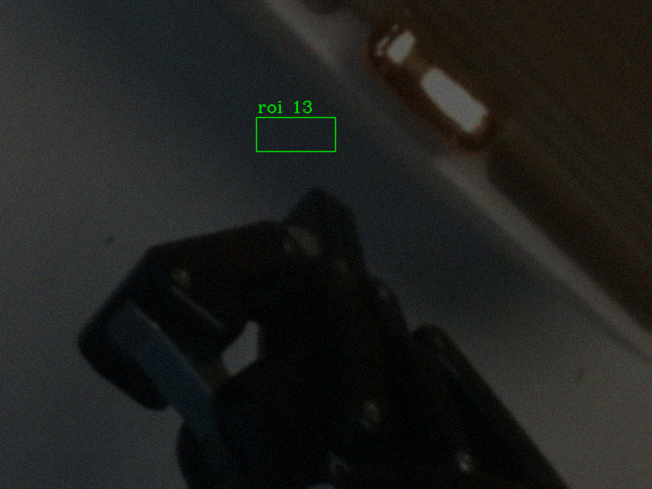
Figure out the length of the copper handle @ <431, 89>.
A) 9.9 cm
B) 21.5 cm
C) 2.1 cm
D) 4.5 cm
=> D
